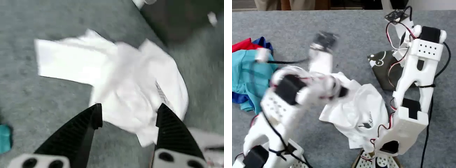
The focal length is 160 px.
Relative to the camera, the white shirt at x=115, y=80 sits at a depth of 317mm.
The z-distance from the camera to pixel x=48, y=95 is 308mm.
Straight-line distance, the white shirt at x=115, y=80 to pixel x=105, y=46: 73mm.
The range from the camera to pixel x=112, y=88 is 316mm.
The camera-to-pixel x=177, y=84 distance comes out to 323mm.
